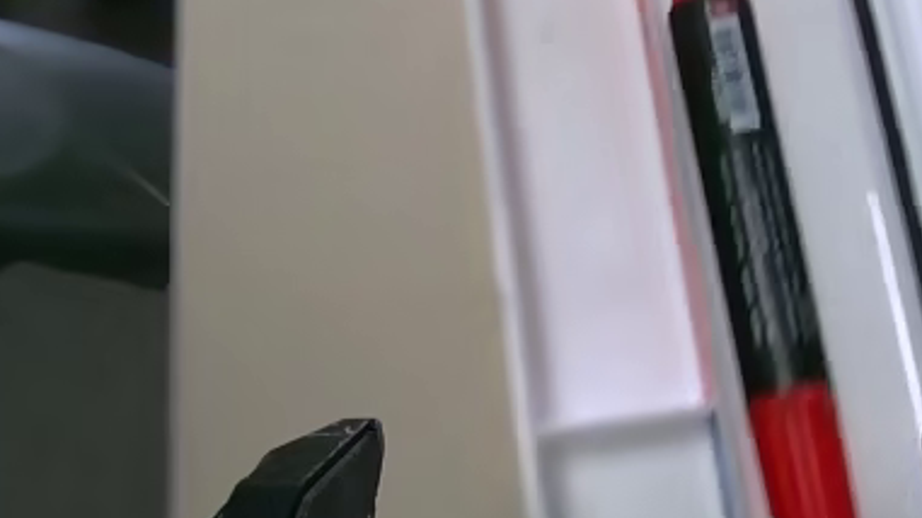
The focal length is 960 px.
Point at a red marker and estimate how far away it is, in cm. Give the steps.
Pixel: (780, 357)
Edges: (722, 277), (803, 261)
Size in pixels = √((803 − 722)² + (277 − 261)²) = 83 px
Actual size ≈ 1.6 cm
Depth = focal length × actual size ÷ size in pixels = 960 × 1.6 ÷ 83 = 18.5 cm
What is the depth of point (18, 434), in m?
0.982
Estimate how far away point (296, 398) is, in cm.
19.8
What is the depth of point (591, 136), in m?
0.205
